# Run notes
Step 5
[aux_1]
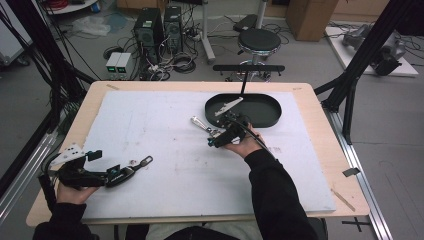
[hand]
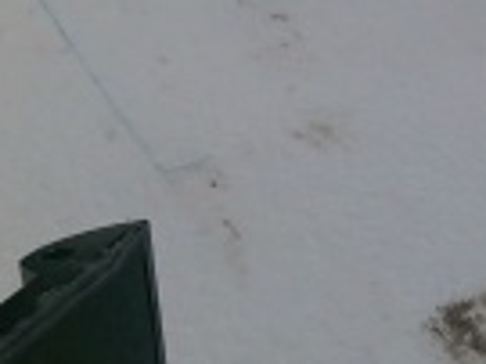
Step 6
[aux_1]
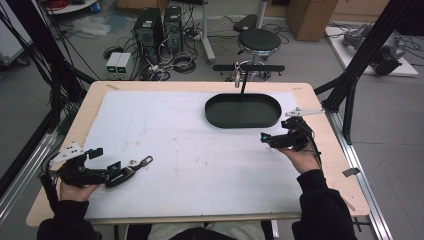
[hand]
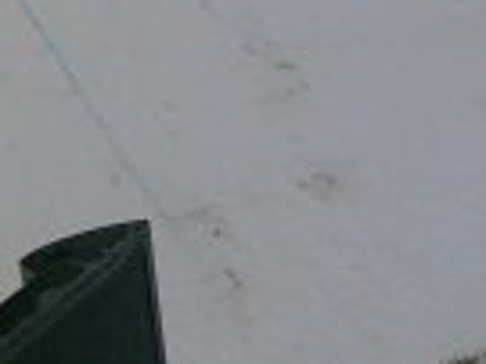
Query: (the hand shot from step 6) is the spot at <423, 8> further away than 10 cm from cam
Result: Yes.
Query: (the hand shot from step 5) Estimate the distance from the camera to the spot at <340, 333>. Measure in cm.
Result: 17.5 cm from the camera.
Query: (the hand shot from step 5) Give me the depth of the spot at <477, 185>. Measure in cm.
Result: That's 20.6 cm.
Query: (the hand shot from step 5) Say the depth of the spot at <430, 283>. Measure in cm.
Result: It's 18.3 cm away.
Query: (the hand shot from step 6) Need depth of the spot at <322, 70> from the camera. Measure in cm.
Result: I'd say 26.0 cm.
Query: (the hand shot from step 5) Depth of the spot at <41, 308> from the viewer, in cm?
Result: Depth: 7.7 cm.
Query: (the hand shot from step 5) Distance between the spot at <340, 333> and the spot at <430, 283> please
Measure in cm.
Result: 2.6 cm or so.
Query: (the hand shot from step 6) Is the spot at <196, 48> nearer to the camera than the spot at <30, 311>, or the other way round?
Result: The spot at <30, 311> sits closer.
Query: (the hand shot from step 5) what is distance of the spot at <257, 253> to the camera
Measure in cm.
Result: The spot at <257, 253> sits about 19.2 cm away.
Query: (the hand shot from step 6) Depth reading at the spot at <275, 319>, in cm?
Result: Looks like 18.6 cm.
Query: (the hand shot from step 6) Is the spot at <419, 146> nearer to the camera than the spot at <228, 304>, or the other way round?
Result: That's the spot at <228, 304>.
